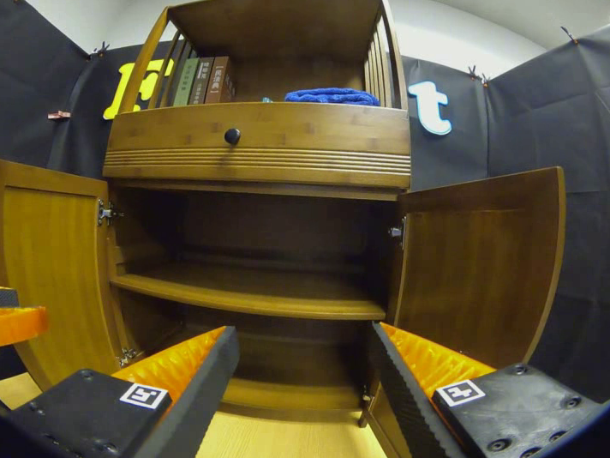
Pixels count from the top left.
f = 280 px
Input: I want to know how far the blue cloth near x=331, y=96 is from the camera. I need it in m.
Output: Estimated at 0.473 meters.
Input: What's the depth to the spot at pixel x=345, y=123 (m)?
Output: Approximately 0.393 meters.
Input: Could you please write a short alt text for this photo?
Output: A robot gripper's view of a wooden cabinet with its two doors open and its lower shelves empty.
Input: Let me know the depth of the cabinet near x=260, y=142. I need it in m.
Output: It's roughly 0.393 meters from the lens.
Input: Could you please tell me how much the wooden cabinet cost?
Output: I'm sorry, but the cabinet's price can't be told from this photo.
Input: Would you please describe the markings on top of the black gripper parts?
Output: Each one has a square black-and-white marker on it, like a printed tracking tag.
